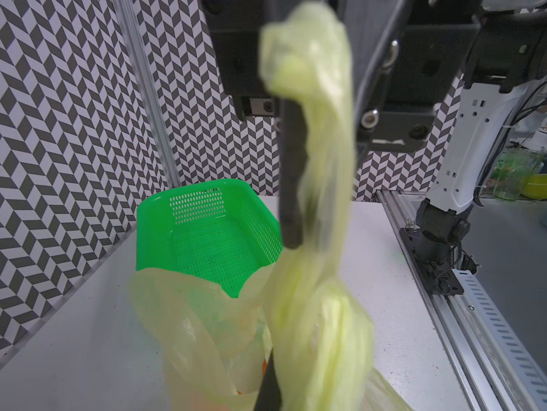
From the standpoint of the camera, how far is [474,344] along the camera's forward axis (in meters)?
0.364

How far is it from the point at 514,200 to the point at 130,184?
1096 millimetres

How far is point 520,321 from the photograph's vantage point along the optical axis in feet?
1.288

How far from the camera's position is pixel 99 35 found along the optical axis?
52.6cm

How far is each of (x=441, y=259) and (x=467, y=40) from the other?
493mm

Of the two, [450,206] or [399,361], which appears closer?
[399,361]

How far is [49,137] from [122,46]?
0.298 metres

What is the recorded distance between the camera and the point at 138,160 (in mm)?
649

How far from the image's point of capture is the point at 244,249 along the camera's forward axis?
534 millimetres

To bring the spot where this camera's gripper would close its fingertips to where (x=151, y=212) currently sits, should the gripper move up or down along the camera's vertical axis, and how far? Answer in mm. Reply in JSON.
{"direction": "up", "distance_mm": 39}

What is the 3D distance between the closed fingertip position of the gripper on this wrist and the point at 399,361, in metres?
0.364

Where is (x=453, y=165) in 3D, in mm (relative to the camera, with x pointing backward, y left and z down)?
(-380, -294, -61)

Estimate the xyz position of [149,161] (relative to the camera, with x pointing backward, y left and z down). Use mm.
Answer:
(-692, 369, -120)

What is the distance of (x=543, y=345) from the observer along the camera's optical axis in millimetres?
359

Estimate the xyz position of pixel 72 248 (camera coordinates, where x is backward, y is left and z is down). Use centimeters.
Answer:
(-46.5, 41.2, 8.4)

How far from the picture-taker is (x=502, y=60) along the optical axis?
0.297m

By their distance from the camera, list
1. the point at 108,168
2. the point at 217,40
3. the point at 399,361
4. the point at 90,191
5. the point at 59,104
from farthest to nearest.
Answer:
the point at 108,168 > the point at 90,191 > the point at 59,104 > the point at 399,361 > the point at 217,40

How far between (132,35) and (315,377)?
2.603 feet

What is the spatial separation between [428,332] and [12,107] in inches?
29.98

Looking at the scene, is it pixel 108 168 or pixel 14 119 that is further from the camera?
pixel 108 168

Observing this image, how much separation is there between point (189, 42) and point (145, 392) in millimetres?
716

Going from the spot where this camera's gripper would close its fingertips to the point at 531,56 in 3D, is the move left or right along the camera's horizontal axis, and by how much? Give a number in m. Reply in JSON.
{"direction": "right", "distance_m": 0.300}

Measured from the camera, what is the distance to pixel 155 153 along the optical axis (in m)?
0.717

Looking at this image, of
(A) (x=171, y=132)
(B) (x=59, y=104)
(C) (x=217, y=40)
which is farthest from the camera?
(A) (x=171, y=132)

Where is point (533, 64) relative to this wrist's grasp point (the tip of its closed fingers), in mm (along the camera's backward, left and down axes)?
(-188, -305, -213)

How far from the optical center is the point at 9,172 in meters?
0.370

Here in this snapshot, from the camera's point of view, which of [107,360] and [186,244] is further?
[186,244]
